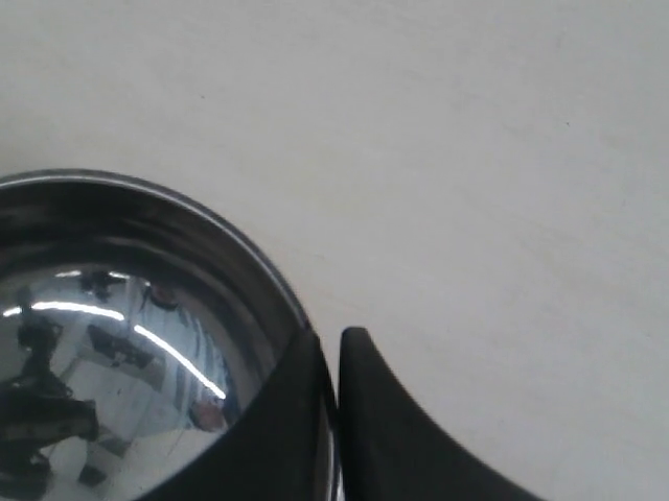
Is the spot at (x=46, y=96) or is the spot at (x=228, y=349) the farther one from the camera?

spot at (x=46, y=96)

If I'm looking through this camera, how far away is the spot at (x=100, y=247) (mm)? Number only.

154

Could you estimate how far the spot at (x=527, y=302) is from the camera (mm)? Number only.

227

